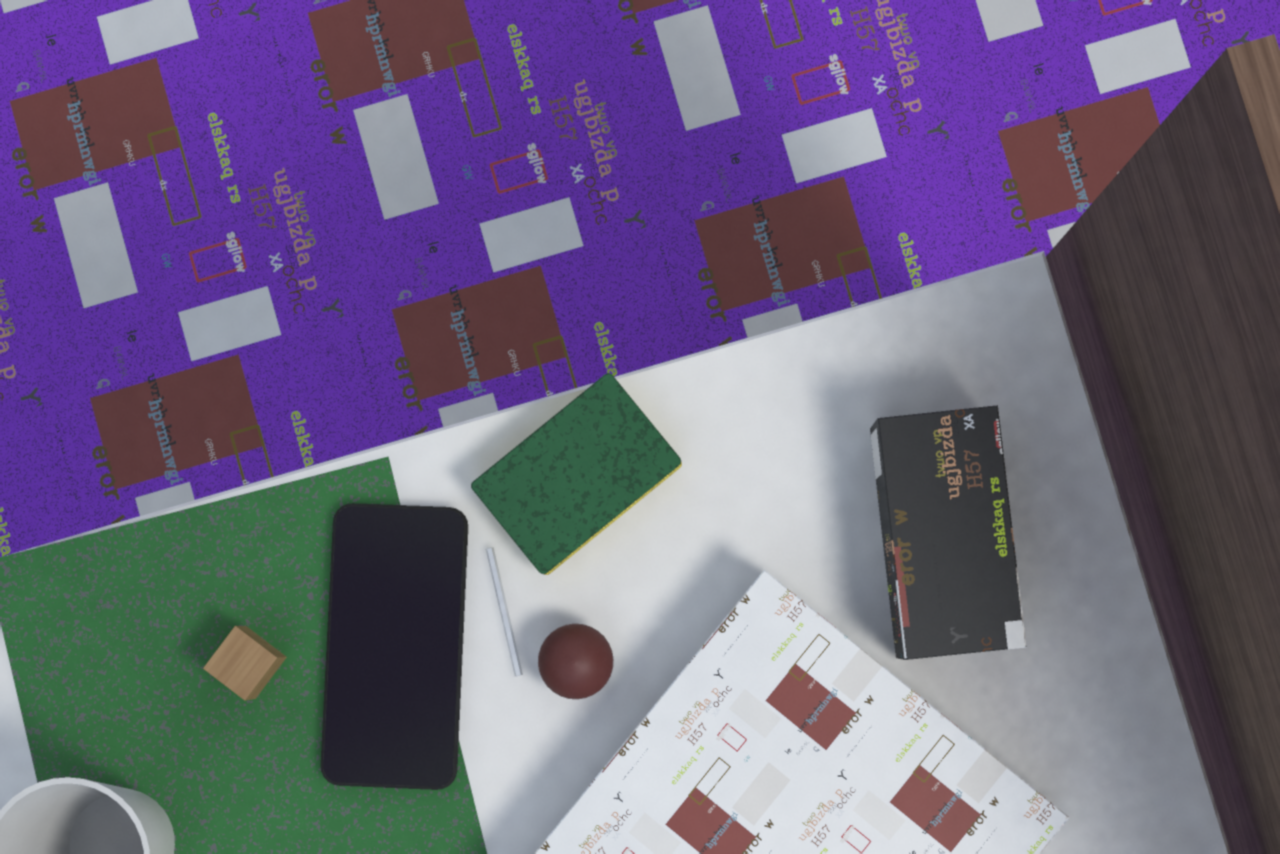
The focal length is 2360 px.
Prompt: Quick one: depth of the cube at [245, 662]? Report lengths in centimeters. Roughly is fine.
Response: 133 cm

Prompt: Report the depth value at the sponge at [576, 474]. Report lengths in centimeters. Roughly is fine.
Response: 133 cm

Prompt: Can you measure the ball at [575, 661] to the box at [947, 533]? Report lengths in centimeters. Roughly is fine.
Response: 22 cm

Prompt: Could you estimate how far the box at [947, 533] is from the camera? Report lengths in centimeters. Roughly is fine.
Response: 128 cm

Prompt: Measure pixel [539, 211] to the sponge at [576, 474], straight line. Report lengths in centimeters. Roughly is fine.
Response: 81 cm

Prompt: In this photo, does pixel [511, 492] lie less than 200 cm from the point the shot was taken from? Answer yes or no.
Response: yes

